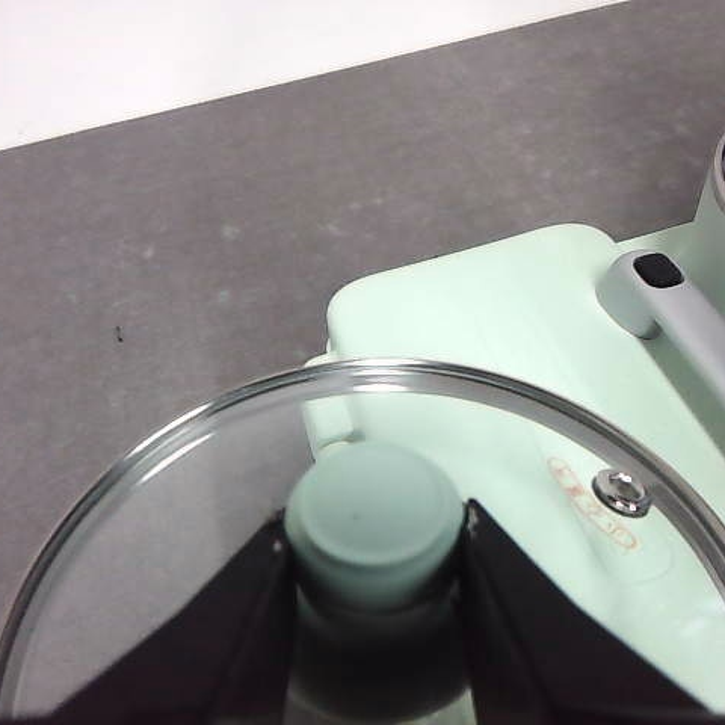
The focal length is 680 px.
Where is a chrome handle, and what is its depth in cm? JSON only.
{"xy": [645, 293], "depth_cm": 30.1}
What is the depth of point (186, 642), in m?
0.079
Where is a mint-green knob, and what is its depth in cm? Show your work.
Position in the image: (373, 514)
Opposite edges: (331, 603), (407, 451)
Apparent size = √((407 − 331)² + (603 − 451)²) = 170 px
Physical size ≈ 2.9 cm
Distance = focal length × physical size ÷ apparent size = 680 × 2.9 ÷ 170 = 11.6 cm
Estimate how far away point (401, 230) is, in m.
0.527
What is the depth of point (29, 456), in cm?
42.3
